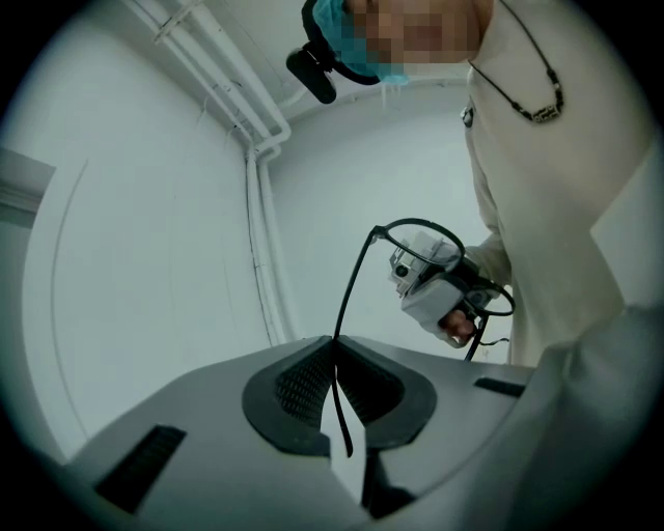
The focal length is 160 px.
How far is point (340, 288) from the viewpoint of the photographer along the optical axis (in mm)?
1162

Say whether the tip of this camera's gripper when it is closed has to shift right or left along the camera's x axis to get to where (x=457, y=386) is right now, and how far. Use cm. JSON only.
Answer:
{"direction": "right", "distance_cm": 3.7}

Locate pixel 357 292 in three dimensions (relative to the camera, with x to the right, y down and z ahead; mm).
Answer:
(178, 236, 1126)

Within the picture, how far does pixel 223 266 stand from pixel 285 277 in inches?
19.93

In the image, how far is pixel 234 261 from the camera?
2.874ft

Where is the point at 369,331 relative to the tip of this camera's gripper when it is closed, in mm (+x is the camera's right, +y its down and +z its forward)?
(259, 461, 957)

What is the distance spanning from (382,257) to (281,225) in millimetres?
893

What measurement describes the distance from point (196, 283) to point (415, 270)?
2.750 ft

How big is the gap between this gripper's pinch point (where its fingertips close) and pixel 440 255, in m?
0.17

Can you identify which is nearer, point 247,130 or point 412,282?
point 412,282

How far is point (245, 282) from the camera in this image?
2.968 ft

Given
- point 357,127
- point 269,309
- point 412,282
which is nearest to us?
point 412,282

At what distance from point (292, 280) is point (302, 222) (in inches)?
19.55

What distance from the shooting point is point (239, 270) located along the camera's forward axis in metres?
0.89

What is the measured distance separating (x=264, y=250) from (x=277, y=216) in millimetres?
426

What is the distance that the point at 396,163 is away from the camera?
1195 mm

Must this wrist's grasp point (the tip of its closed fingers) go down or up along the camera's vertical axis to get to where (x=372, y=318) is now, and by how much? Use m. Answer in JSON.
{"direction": "down", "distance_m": 0.367}

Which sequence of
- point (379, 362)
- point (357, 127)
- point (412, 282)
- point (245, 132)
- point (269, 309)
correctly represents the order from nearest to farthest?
1. point (379, 362)
2. point (412, 282)
3. point (269, 309)
4. point (245, 132)
5. point (357, 127)

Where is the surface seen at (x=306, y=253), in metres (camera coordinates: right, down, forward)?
(-0.215, -0.060, 1.251)

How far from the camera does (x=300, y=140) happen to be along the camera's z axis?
4.736 ft

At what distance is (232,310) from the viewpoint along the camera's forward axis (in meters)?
0.74

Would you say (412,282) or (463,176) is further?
(463,176)

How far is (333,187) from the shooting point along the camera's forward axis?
1.28m

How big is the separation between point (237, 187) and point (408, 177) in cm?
141.6

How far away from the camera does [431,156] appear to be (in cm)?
113.4

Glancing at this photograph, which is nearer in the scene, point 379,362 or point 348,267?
point 379,362

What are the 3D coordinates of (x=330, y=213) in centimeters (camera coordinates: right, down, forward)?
(-2.2, -39.6, 125.7)
